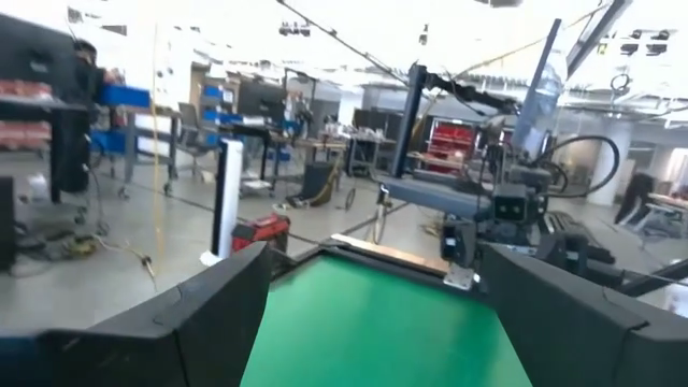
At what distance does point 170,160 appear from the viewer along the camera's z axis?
13.138 feet

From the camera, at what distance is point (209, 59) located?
5.065m

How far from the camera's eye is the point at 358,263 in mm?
776

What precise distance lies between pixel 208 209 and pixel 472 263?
3612 millimetres

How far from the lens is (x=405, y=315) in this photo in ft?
1.938

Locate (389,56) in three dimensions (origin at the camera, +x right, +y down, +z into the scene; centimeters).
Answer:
(63.8, -210.4, 519.8)

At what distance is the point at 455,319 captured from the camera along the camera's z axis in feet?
1.976

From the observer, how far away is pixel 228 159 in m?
2.428

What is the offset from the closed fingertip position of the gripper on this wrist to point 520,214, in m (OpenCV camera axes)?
(0.229, 0.005, 0.367)

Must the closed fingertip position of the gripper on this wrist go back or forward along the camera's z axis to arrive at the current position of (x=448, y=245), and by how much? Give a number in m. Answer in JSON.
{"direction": "forward", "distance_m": 0.407}

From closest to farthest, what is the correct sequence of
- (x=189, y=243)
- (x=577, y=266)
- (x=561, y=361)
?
(x=561, y=361)
(x=577, y=266)
(x=189, y=243)

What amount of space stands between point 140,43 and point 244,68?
54.84 inches

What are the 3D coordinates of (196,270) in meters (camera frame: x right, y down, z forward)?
(-1.028, 0.500, 2.360)

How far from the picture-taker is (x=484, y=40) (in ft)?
15.137

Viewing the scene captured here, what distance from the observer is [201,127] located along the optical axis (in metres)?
4.946

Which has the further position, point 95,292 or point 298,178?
point 298,178

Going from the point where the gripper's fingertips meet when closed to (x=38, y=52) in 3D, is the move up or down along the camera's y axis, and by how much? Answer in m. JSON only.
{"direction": "up", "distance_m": 1.038}

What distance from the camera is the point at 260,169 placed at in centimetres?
479.7

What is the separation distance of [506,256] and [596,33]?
426.2 cm

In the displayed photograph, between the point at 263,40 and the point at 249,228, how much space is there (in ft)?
12.804

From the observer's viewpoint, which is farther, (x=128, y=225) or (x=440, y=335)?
(x=128, y=225)

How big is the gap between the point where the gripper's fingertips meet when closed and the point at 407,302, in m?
0.566

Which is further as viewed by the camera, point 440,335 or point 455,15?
point 455,15

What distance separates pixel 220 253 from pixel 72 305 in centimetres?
93.2

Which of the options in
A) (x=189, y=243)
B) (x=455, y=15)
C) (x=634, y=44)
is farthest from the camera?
(x=455, y=15)

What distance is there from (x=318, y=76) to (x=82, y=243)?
12.666 ft

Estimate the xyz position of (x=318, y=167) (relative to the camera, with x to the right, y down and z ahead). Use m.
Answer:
(-0.354, -0.372, 4.359)
